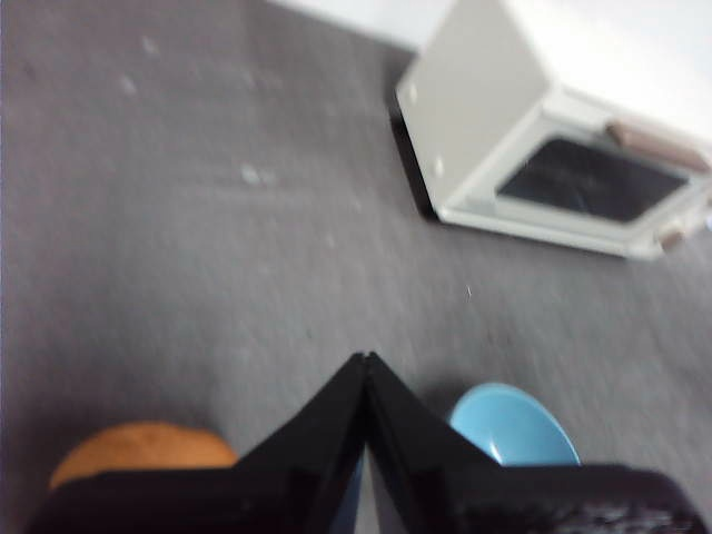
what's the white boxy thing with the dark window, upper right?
It looks like a small toy or model oven with brown handles.
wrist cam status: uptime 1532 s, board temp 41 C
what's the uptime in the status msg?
1532 s
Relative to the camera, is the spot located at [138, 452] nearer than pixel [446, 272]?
Yes.
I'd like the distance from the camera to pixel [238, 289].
39.4 centimeters.
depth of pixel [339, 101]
60.5 centimeters.
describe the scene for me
A dark grey, speckled surface fills most of the view, with a white boxy appliance at the upper right. A rounded orange-brown item is at the lower left and a light blue, rounded, hollow item is at the lower right. Black gripper fingers cover part of the bottom edge.
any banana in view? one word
No
